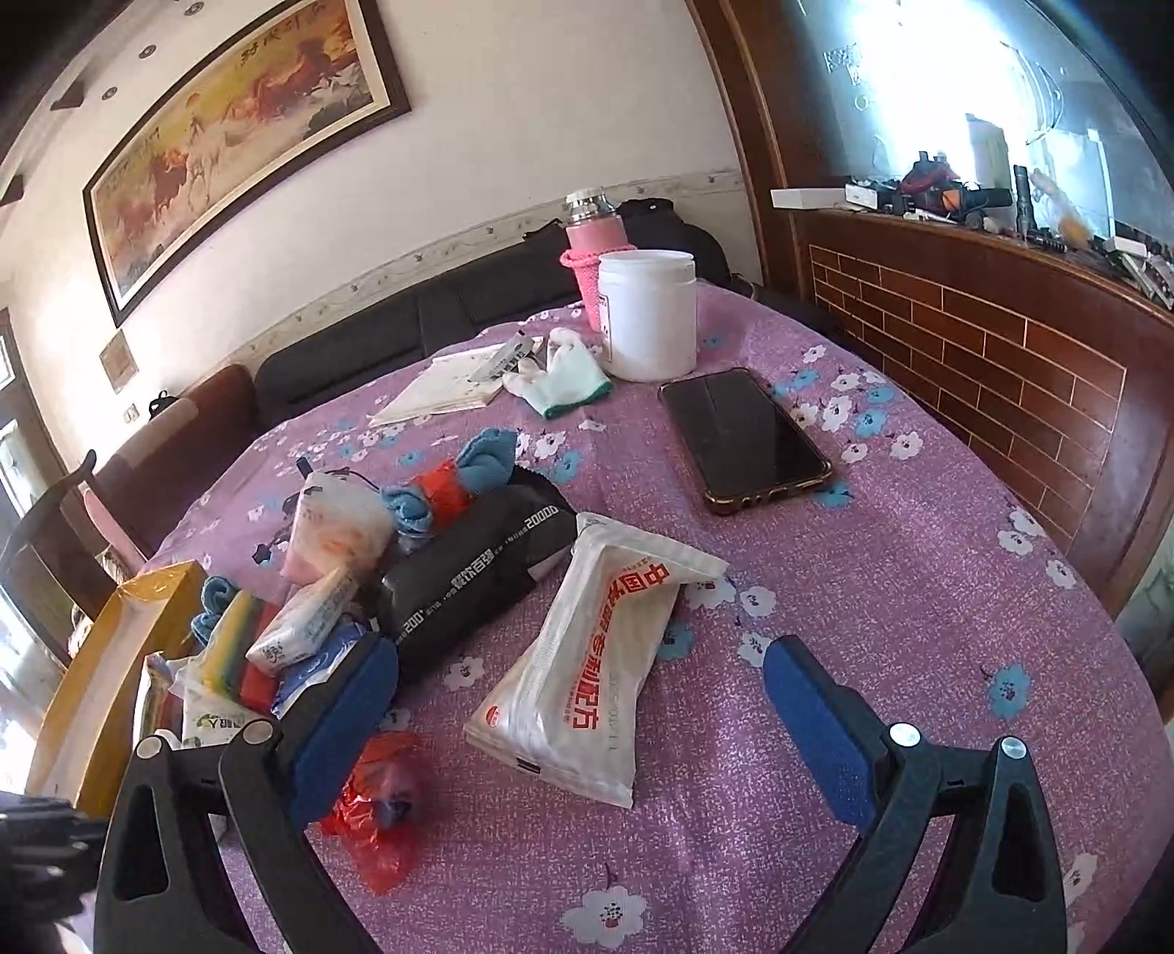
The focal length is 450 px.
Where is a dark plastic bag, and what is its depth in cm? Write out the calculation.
Pixel: (515, 531)
Endpoints: (437, 536), (500, 614)
Apparent span = √((500 − 437)² + (614 − 536)²) = 100 px
Real span ≈ 4.9 cm
Distance from the camera = focal length × real span ÷ apparent span = 450 × 4.9 ÷ 100 = 22.1 cm
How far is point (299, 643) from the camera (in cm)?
17.5
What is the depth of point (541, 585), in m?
0.227
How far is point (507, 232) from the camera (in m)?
1.467
